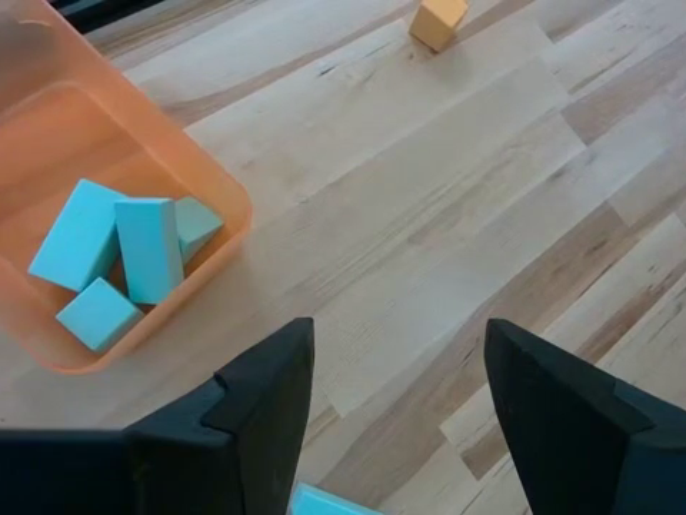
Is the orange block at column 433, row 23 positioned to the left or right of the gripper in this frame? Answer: right
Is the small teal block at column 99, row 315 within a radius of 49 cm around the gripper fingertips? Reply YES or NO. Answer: YES
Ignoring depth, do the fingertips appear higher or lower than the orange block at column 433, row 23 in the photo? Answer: lower
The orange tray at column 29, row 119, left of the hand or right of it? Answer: left
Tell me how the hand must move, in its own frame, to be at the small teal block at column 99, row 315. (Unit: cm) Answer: 15.7 cm left / 5.9 cm down / 13.1 cm forward
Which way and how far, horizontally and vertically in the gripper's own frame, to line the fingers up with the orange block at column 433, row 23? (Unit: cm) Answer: 4.3 cm right / 10.8 cm up
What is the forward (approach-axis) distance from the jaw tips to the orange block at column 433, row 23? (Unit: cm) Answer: approx. 30.6 cm
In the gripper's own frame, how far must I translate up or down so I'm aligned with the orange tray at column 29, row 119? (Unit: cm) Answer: 4.1 cm up
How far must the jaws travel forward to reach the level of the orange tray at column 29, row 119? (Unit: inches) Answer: approx. 8.5 in
